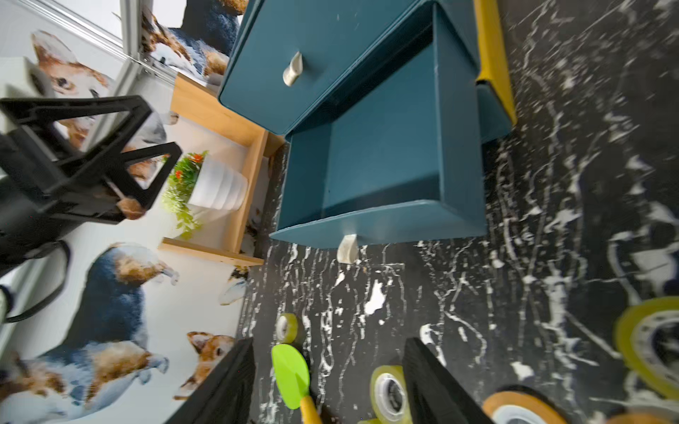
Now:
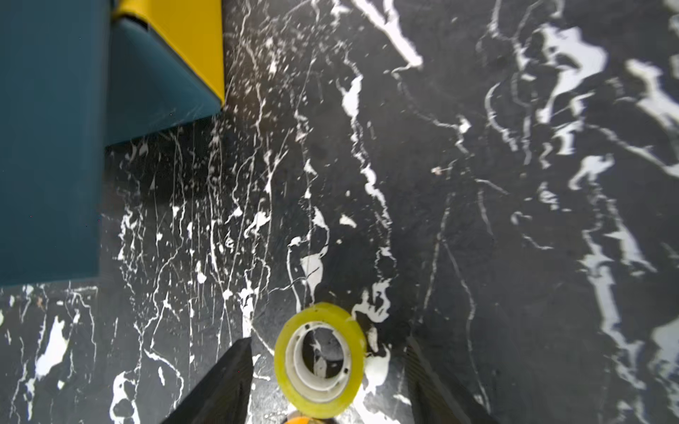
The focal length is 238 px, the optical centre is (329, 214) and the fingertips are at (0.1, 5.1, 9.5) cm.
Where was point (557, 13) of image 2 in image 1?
out of view
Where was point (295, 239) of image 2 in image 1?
[622, 233]
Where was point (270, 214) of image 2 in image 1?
[581, 211]
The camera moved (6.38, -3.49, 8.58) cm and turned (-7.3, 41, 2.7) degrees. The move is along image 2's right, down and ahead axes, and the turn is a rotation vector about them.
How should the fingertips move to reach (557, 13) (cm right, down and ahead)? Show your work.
In image 1: out of view, so can't triangulate
Depth ≈ 14.1 cm
Right of the camera ≈ 13.6 cm
Down from the camera ≈ -11.1 cm
Offset = (right, down, depth) - fingertips = (13.6, -11.1, 14.1) - (0.1, 5.1, 9.5) = (13.5, -16.2, 4.6) cm
Between the fingers? no
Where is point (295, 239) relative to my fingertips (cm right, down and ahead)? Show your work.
In image 1: (622, 233)
Lens distortion: small
Corrected for the turn = (622, 233) rotated by (7.3, -41, -2.7) degrees = (370, 194)
Disparity in x = 370 - 295 = 75 px
Pixels from centre = 370 - 329 = 41 px
Depth = (focal length × move right - pixels from centre × move ahead) / disparity = (238 × 6.38 - 41 × 8.58) / 75 = (1518.44 - 351.78) / 75 = 1166.66 / 75 = 15.6 cm
Right of the camera = (x - centre x) × depth / focal length = (295 - 329) × 15.6 / 238 = -2.2 cm
Down from the camera = (y - centre y) × depth / focal length = (239 - 214) × 15.6 / 238 = 1.6 cm
Offset = (right, down, depth) - fingertips = (-2.2, 1.6, 15.6) - (0.1, 5.1, 9.5) = (-2.3, -3.5, 6.1) cm
Between the fingers? no
